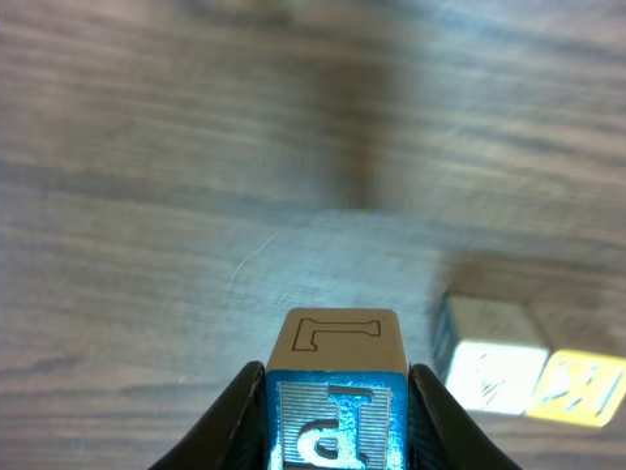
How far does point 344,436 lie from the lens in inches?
3.34

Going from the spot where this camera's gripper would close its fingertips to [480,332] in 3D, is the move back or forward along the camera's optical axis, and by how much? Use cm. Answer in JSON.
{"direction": "forward", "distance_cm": 4.8}

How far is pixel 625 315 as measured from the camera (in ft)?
0.522

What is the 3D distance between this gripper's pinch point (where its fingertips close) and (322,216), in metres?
0.075

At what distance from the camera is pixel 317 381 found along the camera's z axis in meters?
0.084

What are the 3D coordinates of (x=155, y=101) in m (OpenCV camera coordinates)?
(-0.054, -0.046, 0.148)

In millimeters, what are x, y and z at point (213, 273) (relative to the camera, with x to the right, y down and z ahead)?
(-40, 16, 174)

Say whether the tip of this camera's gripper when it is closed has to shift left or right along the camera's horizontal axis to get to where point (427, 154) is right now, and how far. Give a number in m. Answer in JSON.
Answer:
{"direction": "right", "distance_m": 0.034}

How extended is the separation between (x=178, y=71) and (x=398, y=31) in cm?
7.3

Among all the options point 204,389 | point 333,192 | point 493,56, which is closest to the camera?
point 493,56

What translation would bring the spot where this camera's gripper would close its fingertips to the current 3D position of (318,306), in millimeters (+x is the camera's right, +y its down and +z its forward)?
(-3, -5, 79)

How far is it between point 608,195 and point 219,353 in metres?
0.166

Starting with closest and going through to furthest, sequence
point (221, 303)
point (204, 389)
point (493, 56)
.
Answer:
point (493, 56), point (221, 303), point (204, 389)

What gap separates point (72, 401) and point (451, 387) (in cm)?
18.3

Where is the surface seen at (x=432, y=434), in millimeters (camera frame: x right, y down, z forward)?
(20, 33, 69)

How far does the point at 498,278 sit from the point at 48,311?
0.627 feet

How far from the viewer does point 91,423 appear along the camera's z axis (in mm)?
219

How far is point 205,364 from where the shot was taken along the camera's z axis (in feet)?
0.637

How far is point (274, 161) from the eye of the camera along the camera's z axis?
151 millimetres

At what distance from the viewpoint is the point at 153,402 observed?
0.208 meters

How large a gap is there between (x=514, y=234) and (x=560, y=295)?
0.034m

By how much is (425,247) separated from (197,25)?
0.357 ft

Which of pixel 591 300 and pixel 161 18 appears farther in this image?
pixel 591 300

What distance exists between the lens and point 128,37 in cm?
14.0

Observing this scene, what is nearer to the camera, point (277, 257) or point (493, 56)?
point (493, 56)

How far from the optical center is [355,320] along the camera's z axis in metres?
0.107

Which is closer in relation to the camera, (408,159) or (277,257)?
(408,159)
